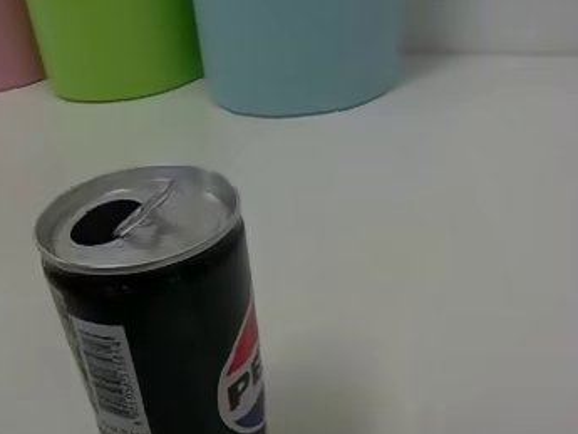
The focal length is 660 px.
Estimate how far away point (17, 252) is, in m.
0.365
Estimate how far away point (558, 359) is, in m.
0.244
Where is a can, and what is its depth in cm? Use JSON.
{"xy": [154, 295], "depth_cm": 14.8}
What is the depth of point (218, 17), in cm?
46.0
